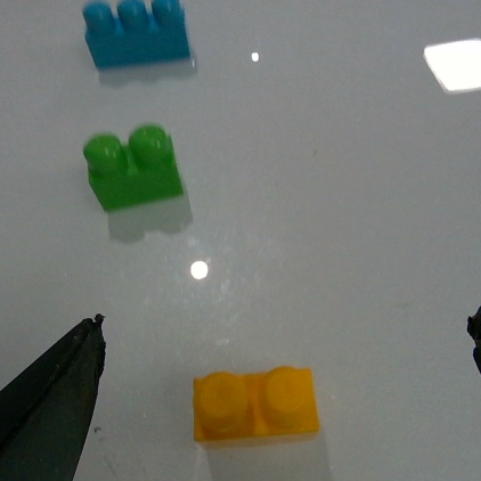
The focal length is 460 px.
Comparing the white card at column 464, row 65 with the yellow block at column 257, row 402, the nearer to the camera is the yellow block.
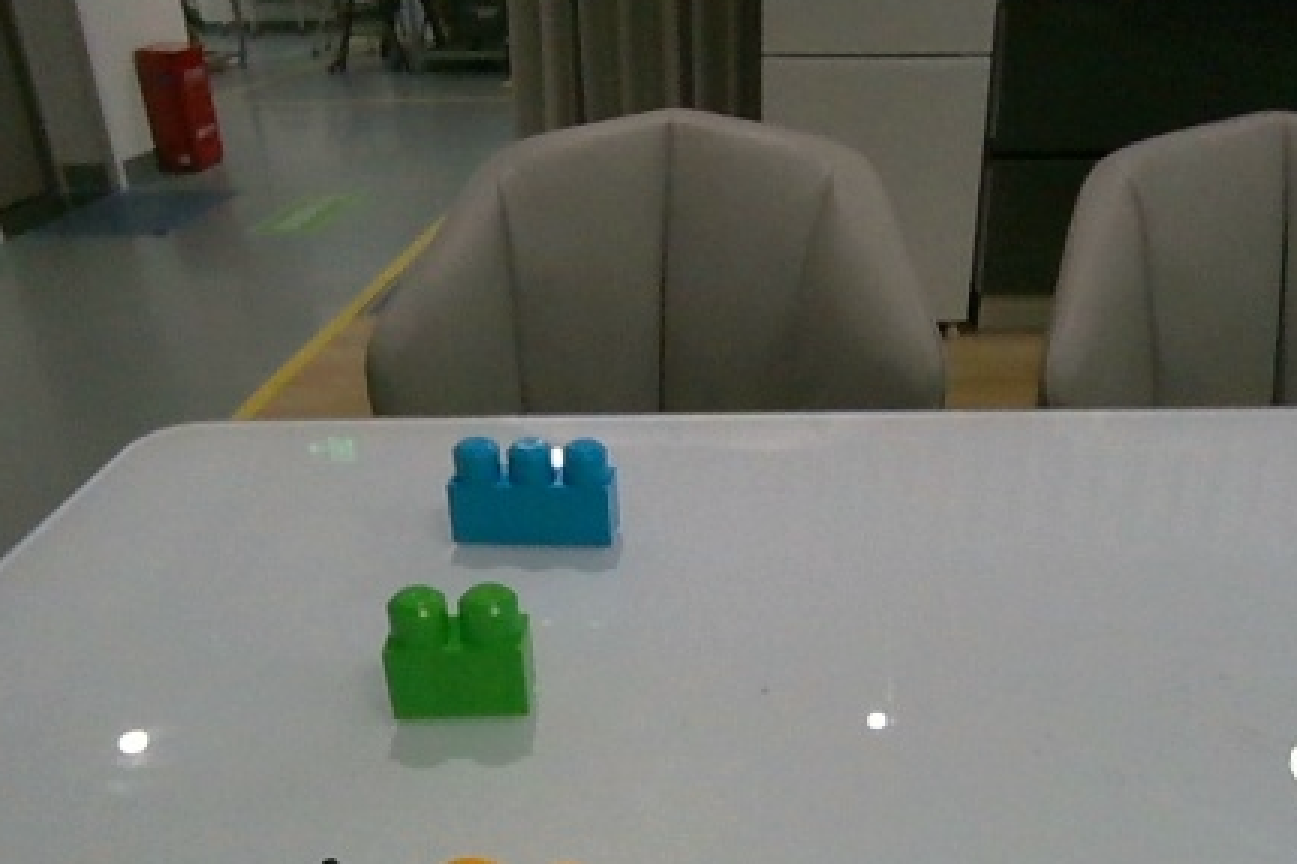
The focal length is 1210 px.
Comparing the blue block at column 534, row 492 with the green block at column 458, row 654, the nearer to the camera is the green block.
